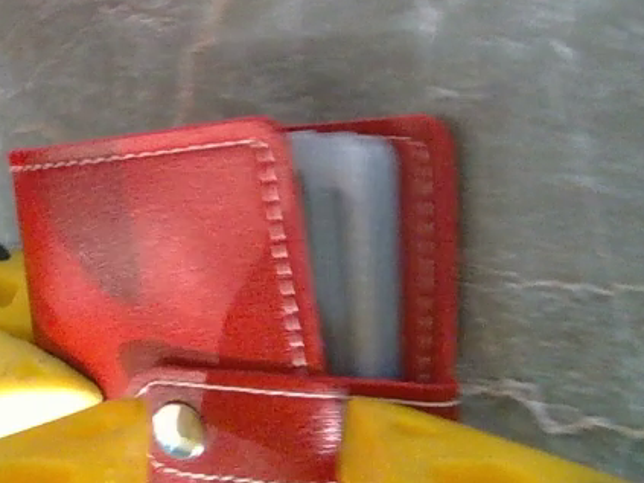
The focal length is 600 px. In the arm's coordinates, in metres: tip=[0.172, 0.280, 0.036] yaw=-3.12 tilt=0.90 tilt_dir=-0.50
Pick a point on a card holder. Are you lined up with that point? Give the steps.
Card holder: pixel (154, 268)
Spot straight below the gripper: (257, 422)
Error right in the picture ≈ -0.017 m
Error up in the picture ≈ 0.023 m
Picture right, in the arm's axes = (cos(yaw), sin(yaw)) = (cos(-3.12), sin(-3.12)) = (-1.000, -0.022)
Picture up, in the arm's axes = (-sin(yaw), cos(yaw)) = (0.022, -1.000)
Move = error right × picture right + error up × picture up = -0.017 × (-1.000, -0.022) + 0.023 × (0.022, -1.000) = (0.018, -0.023) m
New position = tip + move = (0.172, 0.280) + (0.018, -0.023) = (0.190, 0.257) m
Length of the move = √(0.018² + (-0.023)²) = 0.029 m
Lined up (within 0.02 m)? 0.029 ≥ 0.02, so no
